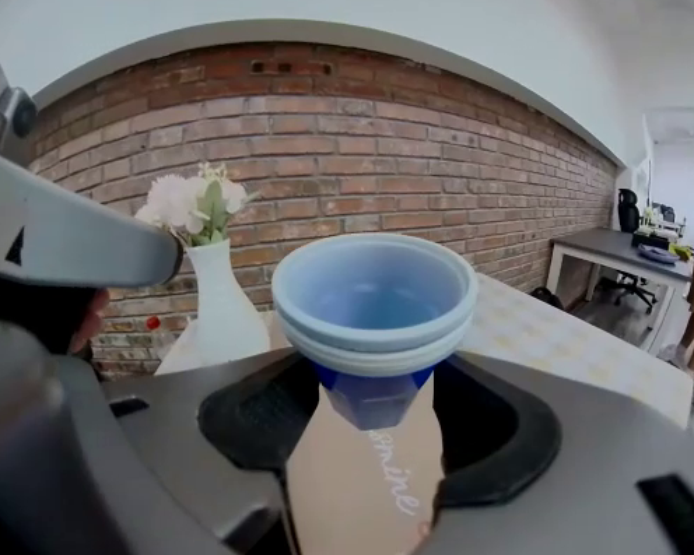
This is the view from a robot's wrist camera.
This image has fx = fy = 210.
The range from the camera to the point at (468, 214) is 27.7 in.
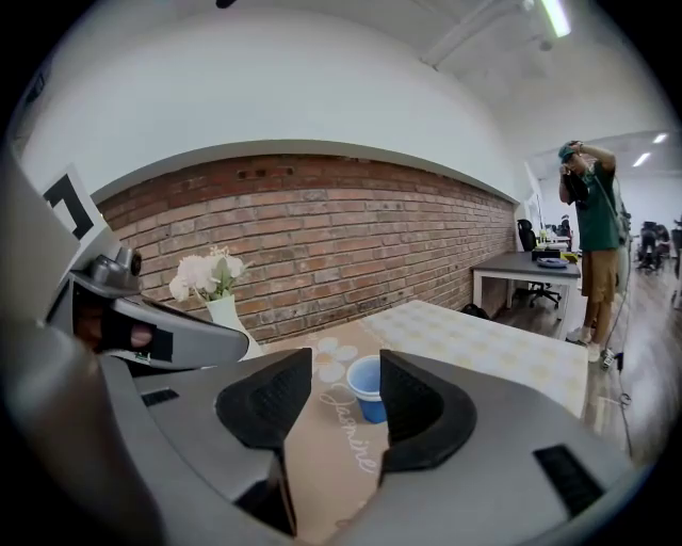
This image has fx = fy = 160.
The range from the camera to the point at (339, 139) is 20.8 in.
